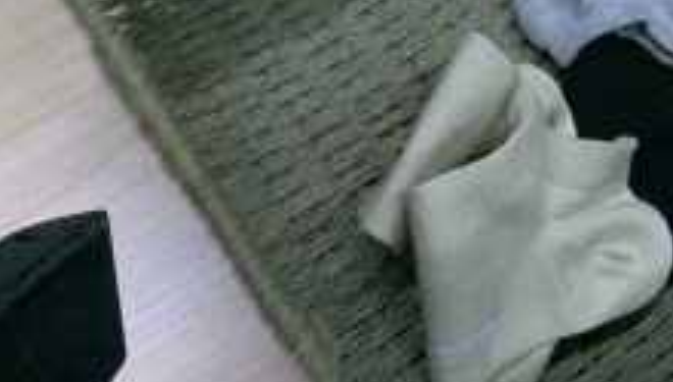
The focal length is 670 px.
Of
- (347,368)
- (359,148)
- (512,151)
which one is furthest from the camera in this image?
(359,148)

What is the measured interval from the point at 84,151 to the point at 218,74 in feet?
0.214

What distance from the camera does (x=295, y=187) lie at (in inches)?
10.85

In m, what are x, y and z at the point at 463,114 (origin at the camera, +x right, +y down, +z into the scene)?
(0.045, -0.026, 0.231)

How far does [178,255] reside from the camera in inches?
10.77

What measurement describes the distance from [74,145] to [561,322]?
8.37 inches

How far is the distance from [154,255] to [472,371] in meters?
0.135

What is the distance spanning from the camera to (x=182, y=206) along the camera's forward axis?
0.281 metres

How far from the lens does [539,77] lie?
260 millimetres

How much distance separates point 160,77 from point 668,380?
0.242 m

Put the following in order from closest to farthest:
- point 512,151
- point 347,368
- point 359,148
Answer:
1. point 512,151
2. point 347,368
3. point 359,148

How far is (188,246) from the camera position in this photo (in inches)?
10.82

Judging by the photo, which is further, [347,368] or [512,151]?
[347,368]

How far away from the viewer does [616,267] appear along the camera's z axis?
24.0 cm

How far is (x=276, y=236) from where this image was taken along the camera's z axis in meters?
0.268

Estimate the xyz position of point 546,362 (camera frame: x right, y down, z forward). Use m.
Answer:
(0.078, 0.063, 0.237)

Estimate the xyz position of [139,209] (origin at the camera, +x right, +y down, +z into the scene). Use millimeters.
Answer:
(-80, 8, 282)

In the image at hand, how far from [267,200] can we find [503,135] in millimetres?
98

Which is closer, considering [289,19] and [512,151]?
[512,151]

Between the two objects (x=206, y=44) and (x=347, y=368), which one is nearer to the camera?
(x=347, y=368)

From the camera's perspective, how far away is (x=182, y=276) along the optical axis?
270mm

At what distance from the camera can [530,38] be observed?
0.287 meters

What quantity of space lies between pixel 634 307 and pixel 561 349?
32 millimetres
